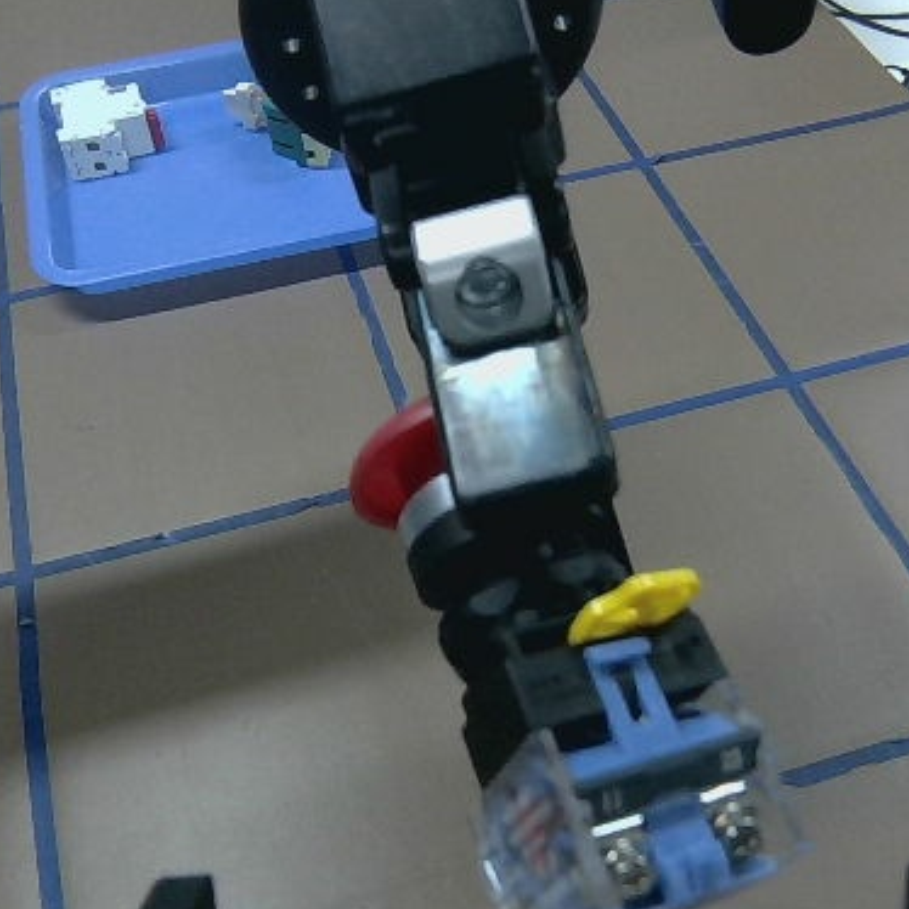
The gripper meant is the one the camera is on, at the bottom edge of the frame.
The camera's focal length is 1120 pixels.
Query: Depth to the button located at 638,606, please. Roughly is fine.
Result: 0.26m
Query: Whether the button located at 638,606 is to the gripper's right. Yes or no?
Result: yes
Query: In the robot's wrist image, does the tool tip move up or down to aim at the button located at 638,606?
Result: up
